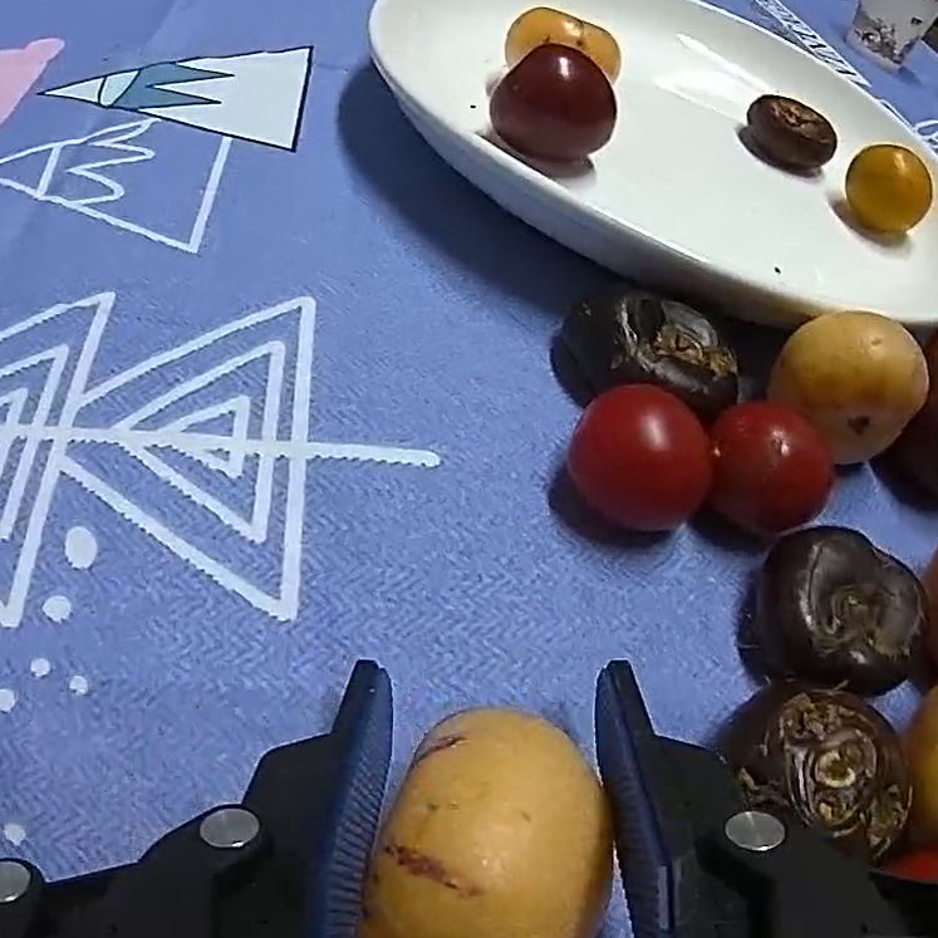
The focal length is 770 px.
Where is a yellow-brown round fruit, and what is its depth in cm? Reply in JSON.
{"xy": [487, 883], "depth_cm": 8.6}
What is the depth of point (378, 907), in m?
0.087
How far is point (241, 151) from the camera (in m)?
0.225
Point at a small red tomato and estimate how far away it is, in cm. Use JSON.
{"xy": [641, 463], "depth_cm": 15.4}
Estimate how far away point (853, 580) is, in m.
0.151
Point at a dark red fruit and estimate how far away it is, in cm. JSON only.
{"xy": [556, 101], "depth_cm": 21.7}
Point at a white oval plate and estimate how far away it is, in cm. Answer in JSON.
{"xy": [676, 209], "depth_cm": 24.6}
